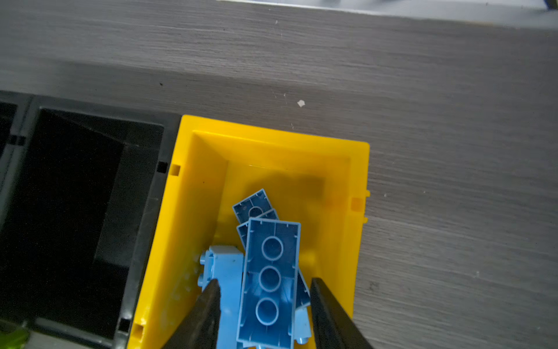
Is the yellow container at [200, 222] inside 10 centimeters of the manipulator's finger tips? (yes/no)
Yes.

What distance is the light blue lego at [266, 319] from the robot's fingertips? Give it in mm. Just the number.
27

